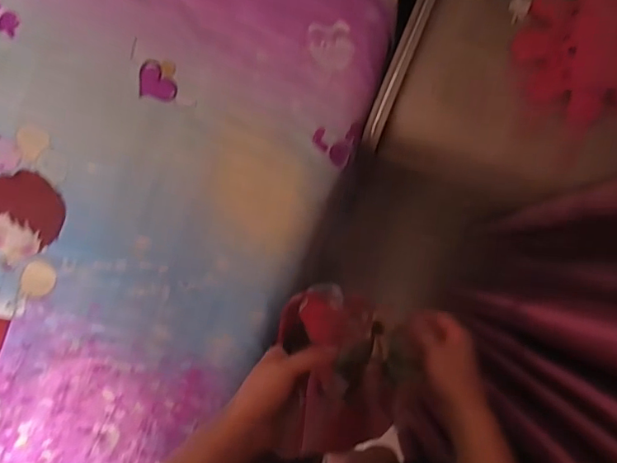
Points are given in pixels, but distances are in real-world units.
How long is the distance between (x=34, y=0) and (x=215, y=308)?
19.96 inches

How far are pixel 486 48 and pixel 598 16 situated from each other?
154 millimetres

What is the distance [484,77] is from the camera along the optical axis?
70.3cm

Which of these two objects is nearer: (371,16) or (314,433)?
(314,433)

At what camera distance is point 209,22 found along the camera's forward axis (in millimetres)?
737

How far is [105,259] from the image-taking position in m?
0.721

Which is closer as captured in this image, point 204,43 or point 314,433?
point 314,433

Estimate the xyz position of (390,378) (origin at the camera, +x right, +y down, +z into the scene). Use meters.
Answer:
(0.077, 0.136, 0.414)

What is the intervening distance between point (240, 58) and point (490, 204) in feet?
1.472

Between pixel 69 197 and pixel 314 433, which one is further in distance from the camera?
pixel 69 197

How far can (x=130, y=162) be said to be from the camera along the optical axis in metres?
0.727

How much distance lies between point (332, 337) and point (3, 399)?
0.576m

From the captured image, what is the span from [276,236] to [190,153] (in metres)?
0.173

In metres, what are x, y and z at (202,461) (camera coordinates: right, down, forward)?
(-0.082, 0.184, 0.372)

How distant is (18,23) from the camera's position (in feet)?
2.507

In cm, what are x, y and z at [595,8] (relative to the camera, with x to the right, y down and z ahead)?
(38.8, -29.8, 60.8)

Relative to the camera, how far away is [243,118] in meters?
0.730

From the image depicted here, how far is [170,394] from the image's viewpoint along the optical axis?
722mm

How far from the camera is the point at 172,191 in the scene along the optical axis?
28.56 inches

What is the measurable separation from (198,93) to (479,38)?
1.400 ft

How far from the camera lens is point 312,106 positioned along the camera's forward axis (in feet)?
2.361
